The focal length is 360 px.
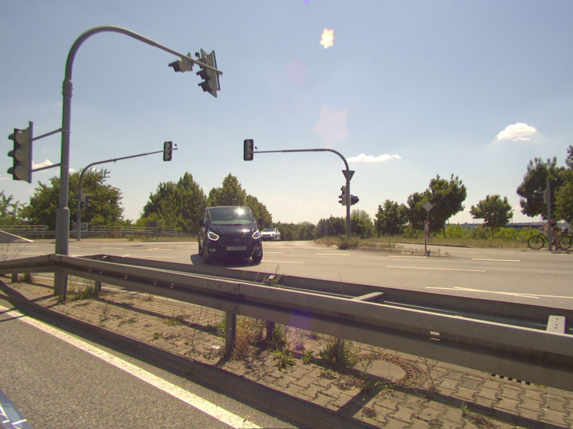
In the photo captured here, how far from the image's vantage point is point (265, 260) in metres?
13.2

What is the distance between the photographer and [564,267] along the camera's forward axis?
35.7ft

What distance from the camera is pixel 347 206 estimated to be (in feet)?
67.1

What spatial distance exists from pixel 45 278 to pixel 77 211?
80.5ft

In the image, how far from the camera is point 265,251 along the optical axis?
1765cm

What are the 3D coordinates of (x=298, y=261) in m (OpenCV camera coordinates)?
(0.41, 1.62, 12.74)

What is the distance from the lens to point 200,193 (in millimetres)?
46223

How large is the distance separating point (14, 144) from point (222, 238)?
6.19 meters

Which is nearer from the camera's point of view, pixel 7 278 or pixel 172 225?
pixel 7 278

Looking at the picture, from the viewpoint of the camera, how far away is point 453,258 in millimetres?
13695

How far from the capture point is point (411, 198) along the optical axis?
60.5 m

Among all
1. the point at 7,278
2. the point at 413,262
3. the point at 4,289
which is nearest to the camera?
the point at 4,289

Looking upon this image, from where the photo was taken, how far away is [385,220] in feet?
228

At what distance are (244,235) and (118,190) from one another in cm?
2850

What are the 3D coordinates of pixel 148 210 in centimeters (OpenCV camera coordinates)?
(-1625, -44, 4157)

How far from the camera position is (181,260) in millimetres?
13294

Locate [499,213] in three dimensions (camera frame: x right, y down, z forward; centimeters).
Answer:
(2839, -9, 4878)

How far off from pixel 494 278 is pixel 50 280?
10.8 m

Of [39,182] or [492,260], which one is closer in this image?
[492,260]

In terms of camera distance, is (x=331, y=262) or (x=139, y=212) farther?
(x=139, y=212)

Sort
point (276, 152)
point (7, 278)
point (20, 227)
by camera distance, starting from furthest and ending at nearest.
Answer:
point (20, 227) > point (276, 152) > point (7, 278)

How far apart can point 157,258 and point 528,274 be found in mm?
12266

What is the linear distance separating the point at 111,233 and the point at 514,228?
64236mm
